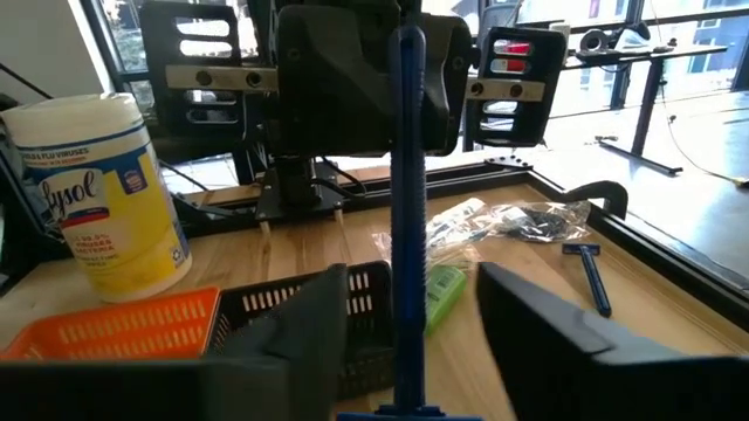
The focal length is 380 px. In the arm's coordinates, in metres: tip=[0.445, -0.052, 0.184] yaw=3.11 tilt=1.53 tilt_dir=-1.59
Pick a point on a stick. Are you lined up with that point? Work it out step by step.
Stick: pixel (409, 176)
Going straight down, the gripper lands at: (419, 274)
Offset right in the picture ≈ -0.001 m
Offset up in the picture ≈ 0.001 m
Picture right, in the arm's axes = (cos(yaw), sin(yaw)) = (cos(3.11), sin(3.11)) = (-1.000, 0.032)
Picture up, in the arm's axes = (-sin(yaw), cos(yaw)) = (-0.032, -1.000)
Move = offset right × picture right + offset up × picture up = -0.001 × (-1.000, 0.032) + 0.001 × (-0.032, -1.000) = (0.001, -0.001) m
New position = tip + move = (0.445, -0.052) + (0.001, -0.001) = (0.446, -0.053) m
Distance to move = √(0.001² + (-0.001)²) = 0.001 m
Lined up (within 0.02 m)? 0.001 < 0.02, so yes
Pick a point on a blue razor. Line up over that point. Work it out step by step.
Blue razor: pixel (595, 281)
Going straight down, the gripper lands at: (419, 274)
Offset right in the picture ≈ 0.180 m
Offset up in the picture ≈ 0.220 m
Picture right, in the arm's axes = (cos(yaw), sin(yaw)) = (cos(3.11), sin(3.11)) = (-1.000, 0.032)
Picture up, in the arm's axes = (-sin(yaw), cos(yaw)) = (-0.032, -1.000)
Move = offset right × picture right + offset up × picture up = 0.180 × (-1.000, 0.032) + 0.220 × (-0.032, -1.000) = (-0.187, -0.214) m
New position = tip + move = (0.445, -0.052) + (-0.187, -0.214) = (0.258, -0.266) m
Distance to move = √((-0.187)² + (-0.214)²) = 0.284 m
Lined up before moving (within 0.02 m)? 0.284 ≥ 0.02, so no
